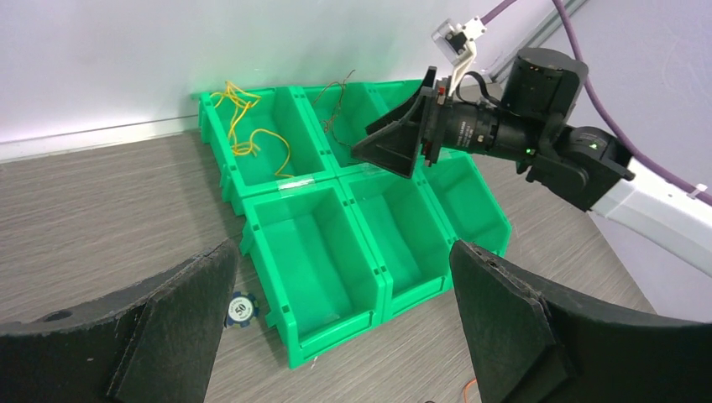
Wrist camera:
Is pixel (674, 295) less than 30 centimeters away from where the picture was taken?
A) No
B) Yes
A
distance from camera to pixel (144, 335)?
A) 2.0 centimeters
B) 7.9 centimeters
C) 3.9 centimeters
B
Give me the direct distance from pixel (451, 257) to pixel (144, 335).
A) 18.7 centimeters
B) 31.0 centimeters
C) 6.8 centimeters
D) 11.2 centimeters
D
farther from camera: pixel (117, 45) than pixel (451, 257)?
A) No
B) Yes
B
If I'm looking through this camera, how far away is pixel (91, 253)?
A) 19.9 centimeters
B) 70.8 centimeters
C) 37.5 centimeters
C
Estimate, in the real 3D scene, the distance from pixel (674, 295) to pixel (168, 300).
A) 95.4 centimeters
B) 188.0 centimeters
A
